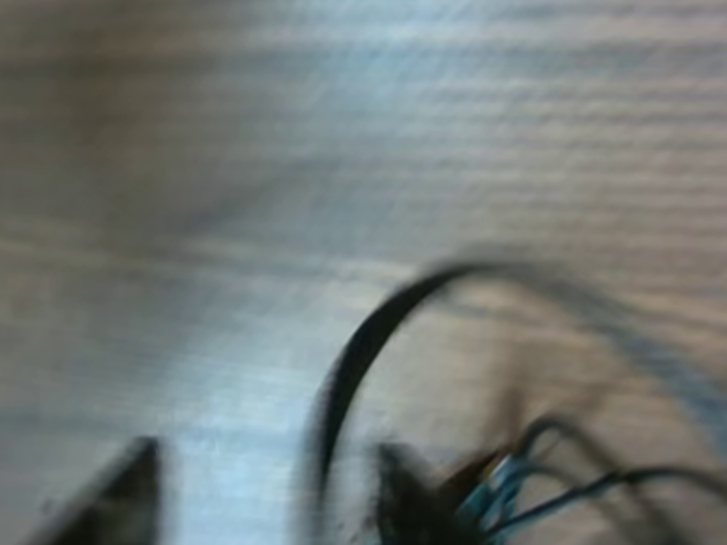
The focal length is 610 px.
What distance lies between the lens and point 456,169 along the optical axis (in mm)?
199

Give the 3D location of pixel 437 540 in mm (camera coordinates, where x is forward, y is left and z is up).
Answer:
(66, -7, -28)

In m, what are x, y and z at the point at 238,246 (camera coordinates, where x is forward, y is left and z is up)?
(0.195, 0.041, 0.009)

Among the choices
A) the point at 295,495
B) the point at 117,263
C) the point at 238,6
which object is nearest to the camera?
the point at 238,6

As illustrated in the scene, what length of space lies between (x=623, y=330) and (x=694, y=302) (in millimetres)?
27

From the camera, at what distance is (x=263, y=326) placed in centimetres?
20.9

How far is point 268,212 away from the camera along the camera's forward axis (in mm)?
193

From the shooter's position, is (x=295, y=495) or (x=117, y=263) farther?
(x=295, y=495)

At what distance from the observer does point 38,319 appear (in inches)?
7.58

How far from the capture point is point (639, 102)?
0.661 ft

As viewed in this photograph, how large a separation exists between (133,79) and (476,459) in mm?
189

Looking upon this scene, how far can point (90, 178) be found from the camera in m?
0.18

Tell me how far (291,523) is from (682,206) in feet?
0.61

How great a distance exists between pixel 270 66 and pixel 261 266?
0.06 meters

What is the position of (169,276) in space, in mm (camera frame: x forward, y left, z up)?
(195, 64, -1)

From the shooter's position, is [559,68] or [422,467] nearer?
[559,68]

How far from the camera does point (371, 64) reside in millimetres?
181

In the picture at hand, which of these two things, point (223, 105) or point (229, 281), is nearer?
point (223, 105)

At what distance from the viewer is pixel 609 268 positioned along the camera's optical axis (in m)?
0.22

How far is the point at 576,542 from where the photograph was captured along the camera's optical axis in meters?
0.28

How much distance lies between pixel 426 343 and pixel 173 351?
89 millimetres

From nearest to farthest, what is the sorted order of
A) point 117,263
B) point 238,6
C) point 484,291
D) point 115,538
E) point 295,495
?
point 115,538
point 238,6
point 117,263
point 484,291
point 295,495

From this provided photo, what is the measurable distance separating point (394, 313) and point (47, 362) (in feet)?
0.40
